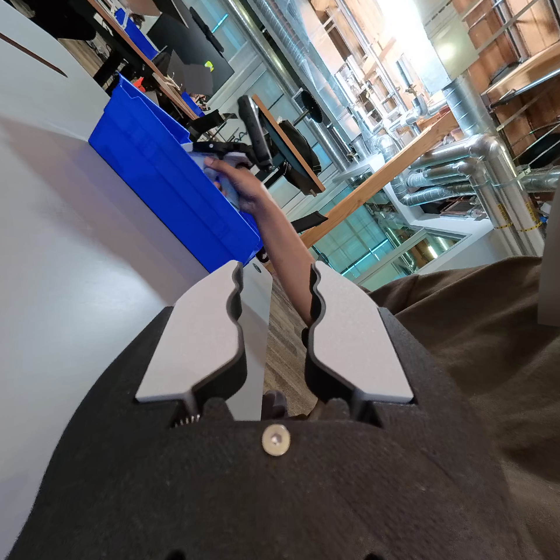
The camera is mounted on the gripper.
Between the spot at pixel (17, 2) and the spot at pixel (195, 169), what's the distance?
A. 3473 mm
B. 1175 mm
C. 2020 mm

A

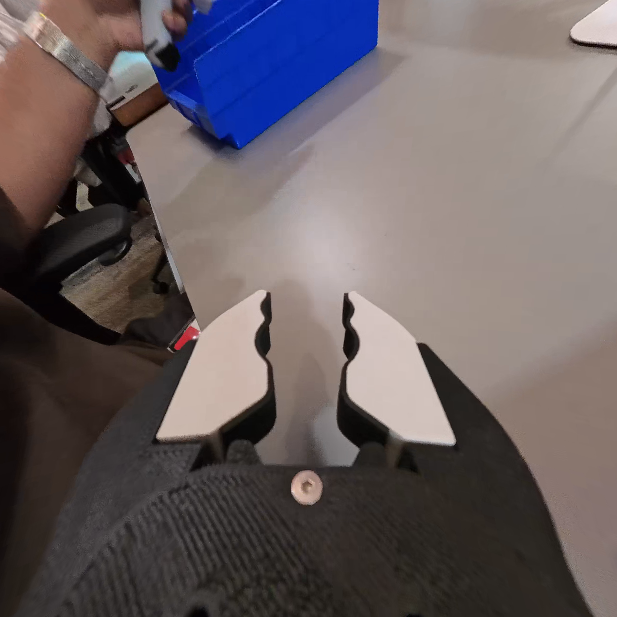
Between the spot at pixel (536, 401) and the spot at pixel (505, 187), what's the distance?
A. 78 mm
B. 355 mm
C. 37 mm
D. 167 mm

D

